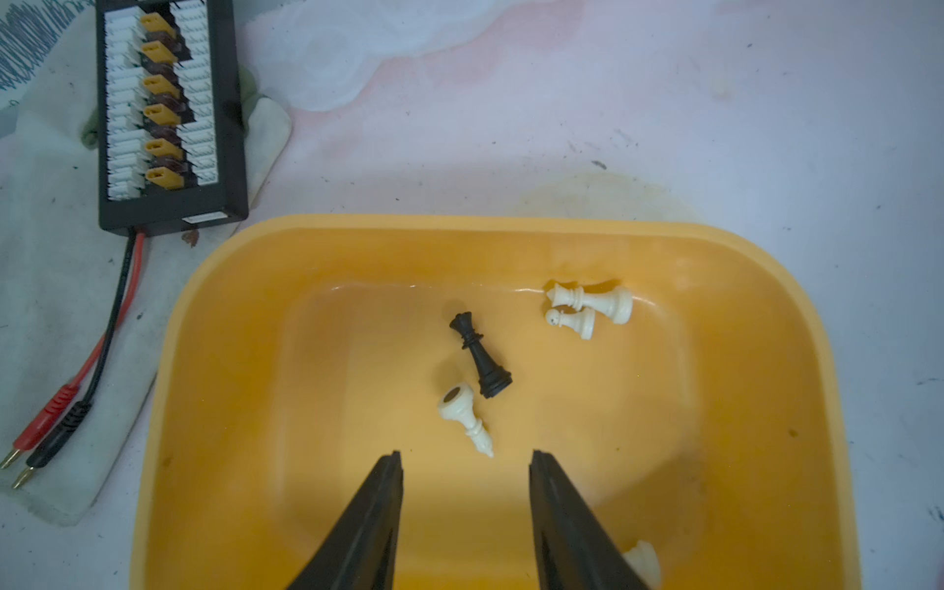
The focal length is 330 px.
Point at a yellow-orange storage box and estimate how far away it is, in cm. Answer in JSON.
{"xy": [460, 222], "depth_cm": 12.7}
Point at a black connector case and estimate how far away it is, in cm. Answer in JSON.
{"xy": [163, 112], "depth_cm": 17.3}
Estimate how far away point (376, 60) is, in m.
0.21
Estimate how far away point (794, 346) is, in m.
0.13
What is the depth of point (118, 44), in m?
0.18
